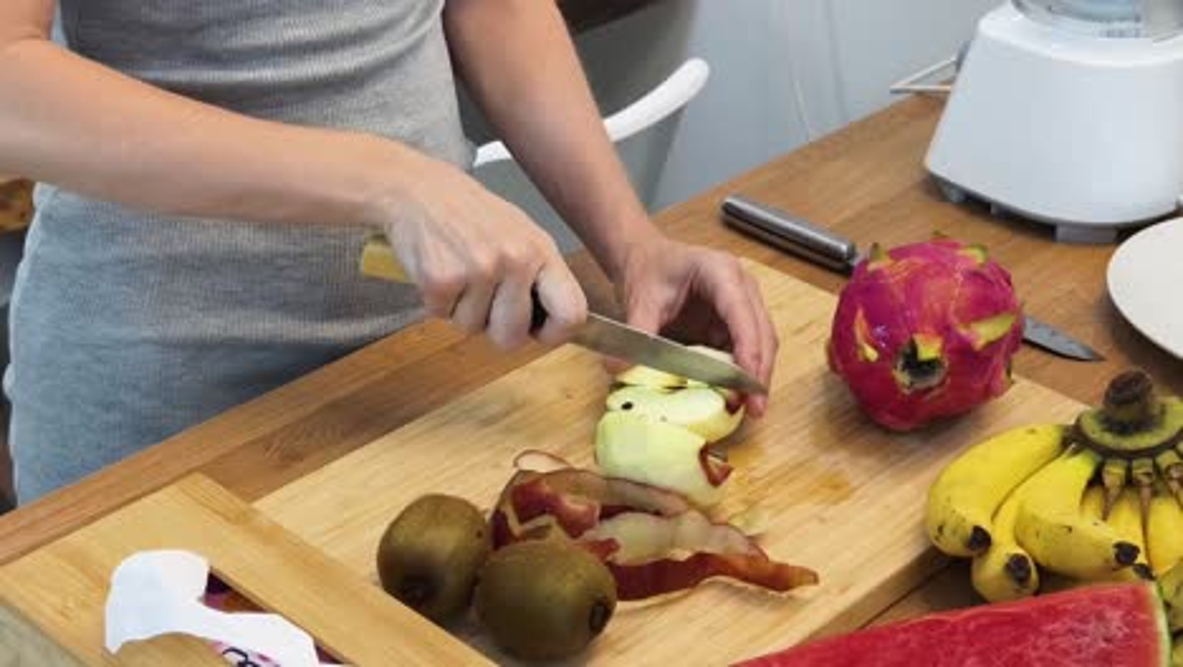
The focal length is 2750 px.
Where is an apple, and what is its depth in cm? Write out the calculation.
Pixel: (681, 408)
Endpoints: (610, 395), (741, 420)
Size in pixels = √((741 - 610)² + (420 - 395)²) = 133 px
Real size ≈ 7.2 cm
Distance from the camera = focal length · real size / size in pixels = 2750 · 7.2 / 133 = 148.9 cm
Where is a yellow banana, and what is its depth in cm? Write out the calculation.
Pixel: (984, 486)
Endpoints: (931, 539), (1045, 425)
Size in pixels = √((1045 - 931)² + (539 - 425)²) = 161 px
Real size ≈ 8.1 cm
Distance from the camera = focal length · real size / size in pixels = 2750 · 8.1 / 161 = 138.4 cm
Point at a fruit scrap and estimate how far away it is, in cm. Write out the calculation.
Pixel: (635, 534)
Endpoints: (501, 493), (815, 582)
Size in pixels = √((815 - 501)² + (582 - 493)²) = 326 px
Real size ≈ 16.4 cm
Distance from the camera = focal length · real size / size in pixels = 2750 · 16.4 / 326 = 138.3 cm
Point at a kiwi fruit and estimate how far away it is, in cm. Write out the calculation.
Pixel: (433, 554)
Endpoints: (415, 610), (453, 496)
Size in pixels = √((453 - 415)² + (610 - 496)²) = 120 px
Real size ≈ 5.8 cm
Distance from the camera = focal length · real size / size in pixels = 2750 · 5.8 / 120 = 132.9 cm
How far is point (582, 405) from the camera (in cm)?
154.7
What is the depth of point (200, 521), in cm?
139.8
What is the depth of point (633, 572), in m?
1.369
